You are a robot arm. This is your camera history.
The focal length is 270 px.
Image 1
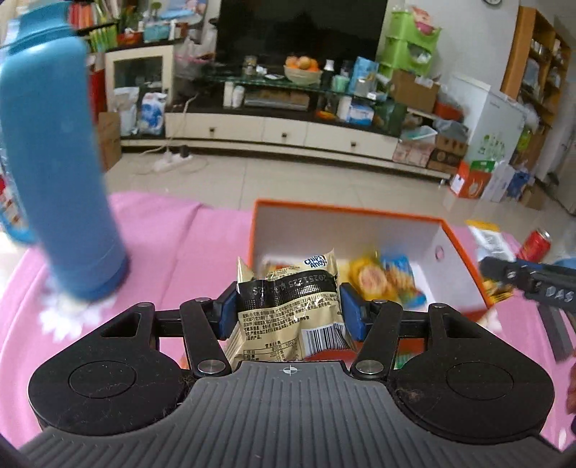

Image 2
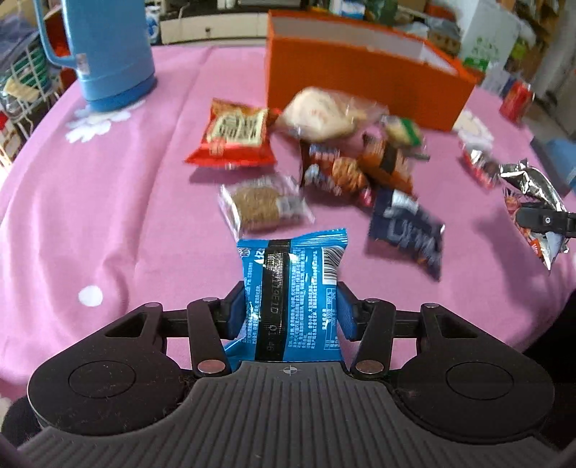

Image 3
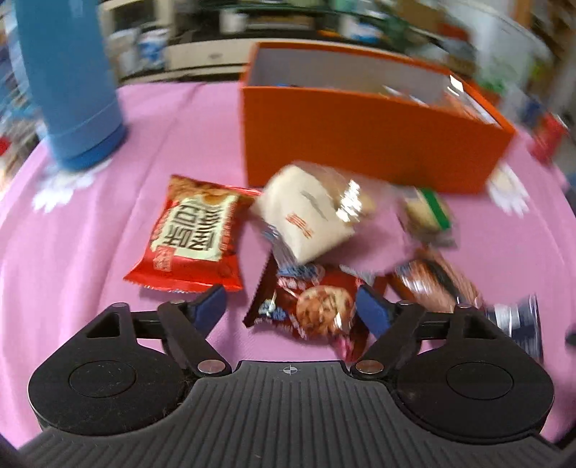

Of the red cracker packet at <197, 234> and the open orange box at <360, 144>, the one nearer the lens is the red cracker packet.
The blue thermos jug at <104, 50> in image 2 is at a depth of 23 centimetres.
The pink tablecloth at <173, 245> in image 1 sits 39 centimetres from the camera.
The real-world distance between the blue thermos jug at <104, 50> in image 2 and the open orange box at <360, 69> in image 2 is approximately 34 centimetres.
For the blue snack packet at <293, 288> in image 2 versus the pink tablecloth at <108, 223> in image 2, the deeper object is the pink tablecloth.
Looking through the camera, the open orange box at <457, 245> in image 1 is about 33 centimetres away.
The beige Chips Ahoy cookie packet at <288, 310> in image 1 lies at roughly 12 centimetres from the camera.
